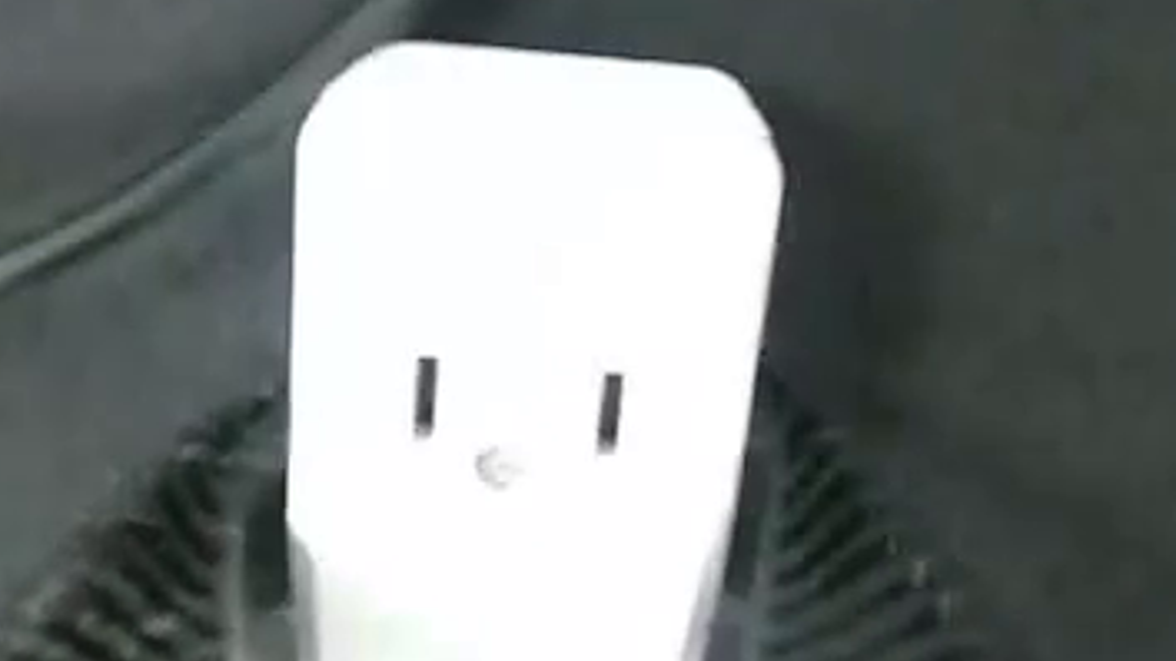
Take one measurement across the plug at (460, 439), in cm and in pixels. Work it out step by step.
Actual span ≈ 3.2 cm
Endpoints: (290, 425), (740, 464)
Apparent span = sqrt((740 - 290)^2 + (464 - 425)^2) = 452 px
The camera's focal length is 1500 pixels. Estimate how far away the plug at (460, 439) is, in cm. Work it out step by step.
Depth = focal length * actual span / apparent span = 1500 * 3.2 / 452 = 10.6 cm
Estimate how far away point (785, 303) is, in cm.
12.4
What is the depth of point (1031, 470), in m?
0.127
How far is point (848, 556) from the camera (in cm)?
10.5
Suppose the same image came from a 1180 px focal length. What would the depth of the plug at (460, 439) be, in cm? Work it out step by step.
Depth = focal length * actual span / apparent span = 1180 * 3.2 / 452 = 8.4 cm
